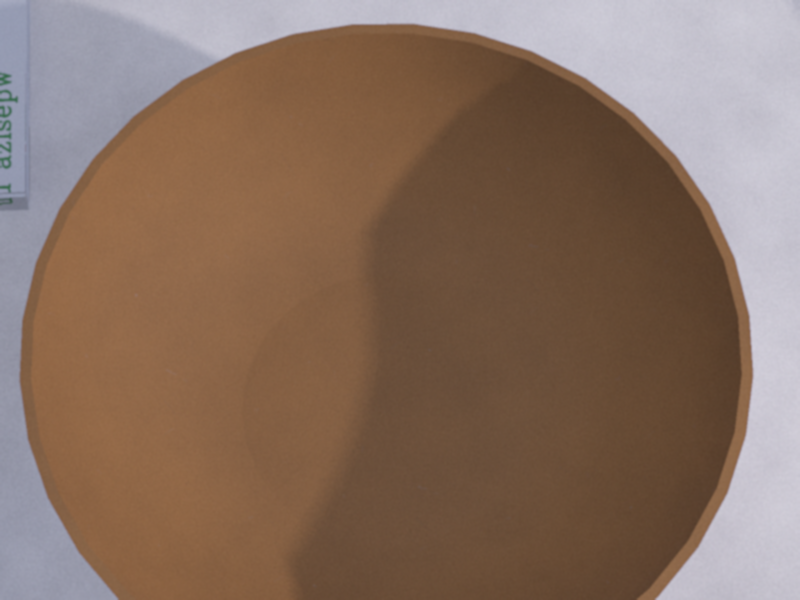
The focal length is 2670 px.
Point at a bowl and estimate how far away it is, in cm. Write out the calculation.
Pixel: (386, 334)
Edge pixels: (24, 312), (748, 312)
Span in pixels = 748 - 24 = 724 px
Actual span: about 18.6 cm
Distance from the camera = focal length * actual span / span in pixels = 2670 * 18.6 / 724 = 68.6 cm
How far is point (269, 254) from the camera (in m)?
0.736
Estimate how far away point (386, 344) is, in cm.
73.0
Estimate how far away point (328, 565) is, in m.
0.705
